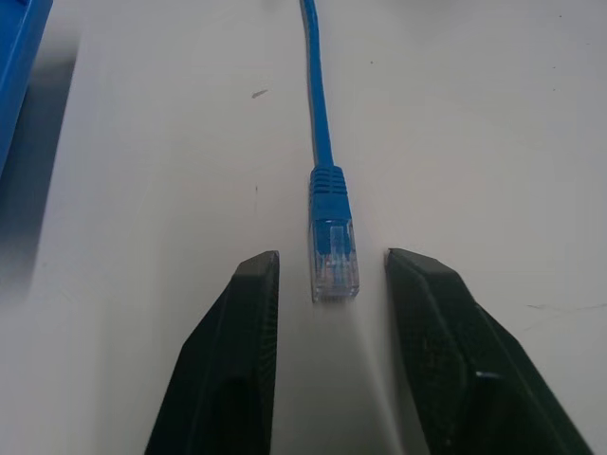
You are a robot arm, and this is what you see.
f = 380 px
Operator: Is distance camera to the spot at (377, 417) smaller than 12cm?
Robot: yes
